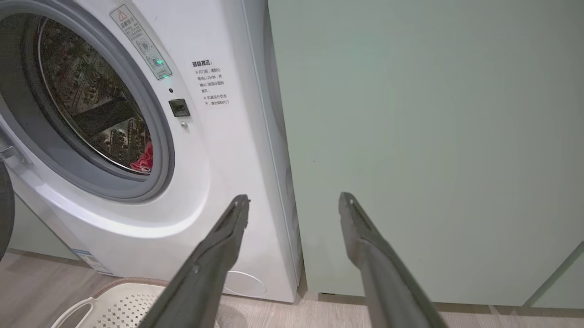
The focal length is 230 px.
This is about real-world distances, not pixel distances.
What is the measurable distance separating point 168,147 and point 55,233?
0.502 m

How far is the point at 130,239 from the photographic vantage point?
0.465 m

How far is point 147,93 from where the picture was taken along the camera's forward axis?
0.278 m

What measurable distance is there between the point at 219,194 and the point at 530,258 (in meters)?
0.481

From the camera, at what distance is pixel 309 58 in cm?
21.7

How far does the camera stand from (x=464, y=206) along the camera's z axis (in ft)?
0.927

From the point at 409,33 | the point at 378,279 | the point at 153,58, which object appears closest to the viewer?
the point at 378,279

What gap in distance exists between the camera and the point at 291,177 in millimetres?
324

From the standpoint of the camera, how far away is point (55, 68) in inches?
16.10

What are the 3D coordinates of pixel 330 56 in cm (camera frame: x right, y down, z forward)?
(3.8, -10.4, 21.3)

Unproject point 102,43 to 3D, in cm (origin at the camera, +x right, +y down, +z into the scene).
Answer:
(-22.0, -14.2, 25.0)

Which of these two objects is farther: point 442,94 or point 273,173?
point 273,173

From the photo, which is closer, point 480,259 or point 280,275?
point 480,259

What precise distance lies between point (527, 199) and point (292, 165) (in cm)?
29.7

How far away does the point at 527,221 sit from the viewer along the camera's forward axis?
28.2cm

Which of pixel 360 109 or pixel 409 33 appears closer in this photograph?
pixel 409 33

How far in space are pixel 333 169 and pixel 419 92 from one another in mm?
126

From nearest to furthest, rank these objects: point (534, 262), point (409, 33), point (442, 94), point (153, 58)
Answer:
1. point (409, 33)
2. point (442, 94)
3. point (153, 58)
4. point (534, 262)

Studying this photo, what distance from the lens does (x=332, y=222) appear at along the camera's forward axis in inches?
13.21

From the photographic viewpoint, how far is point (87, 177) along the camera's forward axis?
0.419 m

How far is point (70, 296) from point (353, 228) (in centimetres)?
93.1

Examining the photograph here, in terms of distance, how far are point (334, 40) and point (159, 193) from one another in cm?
37.2

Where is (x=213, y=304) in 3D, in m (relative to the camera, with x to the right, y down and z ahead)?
(-0.023, 0.042, 0.066)
